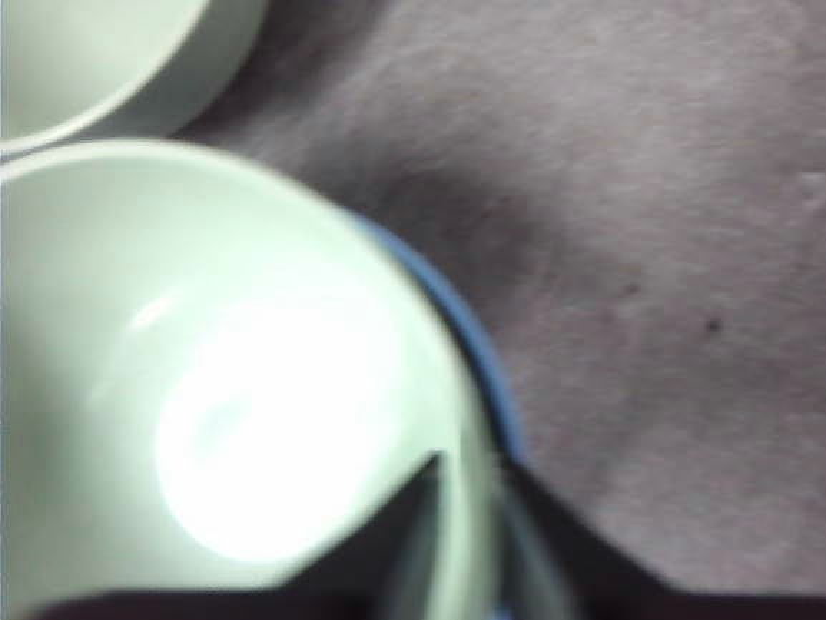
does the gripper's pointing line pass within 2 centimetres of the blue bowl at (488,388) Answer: yes
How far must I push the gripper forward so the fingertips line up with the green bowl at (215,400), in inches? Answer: 1.7
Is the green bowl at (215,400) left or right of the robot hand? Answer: left
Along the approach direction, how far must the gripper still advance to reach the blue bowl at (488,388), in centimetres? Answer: 1.9
